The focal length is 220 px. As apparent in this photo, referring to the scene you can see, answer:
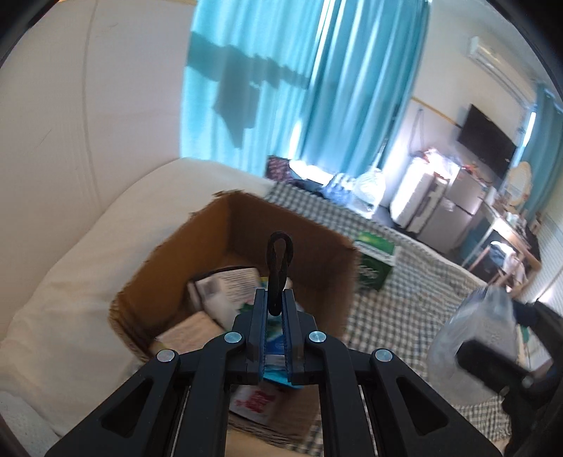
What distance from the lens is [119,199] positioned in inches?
17.84

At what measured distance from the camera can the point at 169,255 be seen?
0.238 m

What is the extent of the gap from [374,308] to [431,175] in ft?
4.893

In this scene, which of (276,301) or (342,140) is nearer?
(276,301)

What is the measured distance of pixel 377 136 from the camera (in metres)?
1.685

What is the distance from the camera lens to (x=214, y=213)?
30.4cm

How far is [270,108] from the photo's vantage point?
3.688ft

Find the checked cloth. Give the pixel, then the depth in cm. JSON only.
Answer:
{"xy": [415, 292], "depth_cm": 42.1}

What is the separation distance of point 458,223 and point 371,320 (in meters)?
1.772

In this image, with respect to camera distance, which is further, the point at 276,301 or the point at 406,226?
the point at 406,226

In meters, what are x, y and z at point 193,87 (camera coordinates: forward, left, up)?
(0.599, 0.290, 0.551)

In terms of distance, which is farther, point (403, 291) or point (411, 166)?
point (411, 166)

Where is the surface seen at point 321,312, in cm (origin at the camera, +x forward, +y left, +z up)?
(34.0, -8.0, -12.1)

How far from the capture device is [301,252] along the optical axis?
33.9 centimetres

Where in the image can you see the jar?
[471, 327]

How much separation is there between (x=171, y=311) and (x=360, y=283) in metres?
0.345

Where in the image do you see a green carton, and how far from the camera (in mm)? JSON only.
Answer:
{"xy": [374, 264], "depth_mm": 364}

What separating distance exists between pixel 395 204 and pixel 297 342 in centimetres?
206.3

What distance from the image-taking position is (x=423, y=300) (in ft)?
1.342

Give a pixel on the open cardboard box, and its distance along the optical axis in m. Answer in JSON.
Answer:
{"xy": [246, 225], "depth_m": 0.354}

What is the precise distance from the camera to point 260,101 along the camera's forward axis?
40.31 inches
